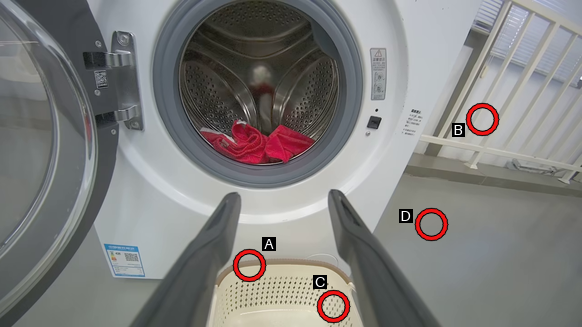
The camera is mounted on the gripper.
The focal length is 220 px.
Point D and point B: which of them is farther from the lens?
Point B
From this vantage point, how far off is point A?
442 mm
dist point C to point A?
204 mm
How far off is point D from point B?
747 mm
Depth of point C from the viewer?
469 mm
